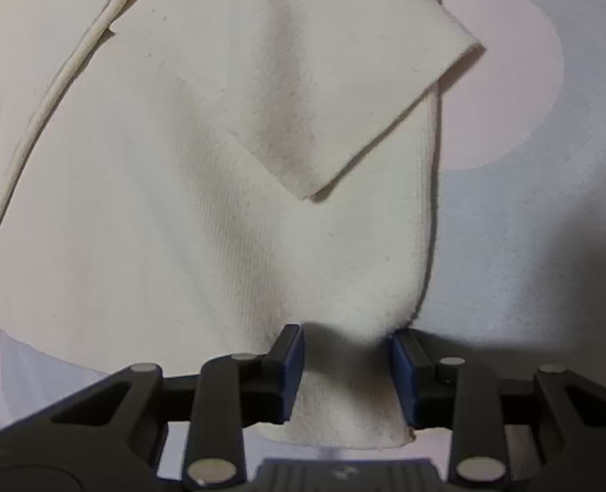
[INFO] 3D dist the spot at pixel (51, 82) to the spot at pixel (311, 150) (cm): 16.6
[INFO] the spot at pixel (204, 246) ↔ the spot at pixel (546, 104) distance (cm): 12.2
[INFO] the spot at pixel (142, 394) ↔ the spot at pixel (401, 320) distance (cm): 7.8
[INFO] the spot at pixel (51, 82) farther than the spot at pixel (311, 150) by (cm): 6.9
[INFO] depth reading for the spot at pixel (142, 394) (cm): 7.9
[INFO] camera-to-spot at pixel (401, 320) distance (cm): 13.0
